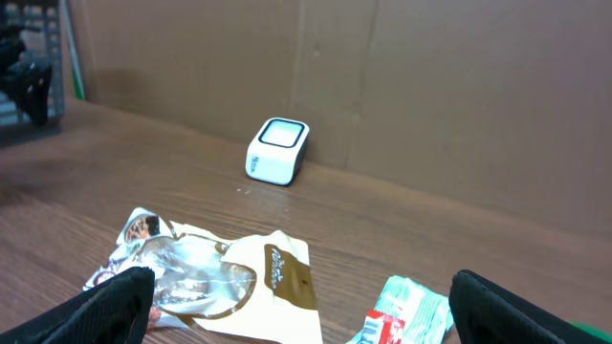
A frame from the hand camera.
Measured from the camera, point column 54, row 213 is 0.411 m away.
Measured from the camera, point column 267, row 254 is 0.338 m away.
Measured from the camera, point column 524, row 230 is 0.514 m away.
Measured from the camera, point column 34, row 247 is 0.353 m away.
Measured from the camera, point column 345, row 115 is 0.631 m away.
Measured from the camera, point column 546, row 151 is 0.513 m away.
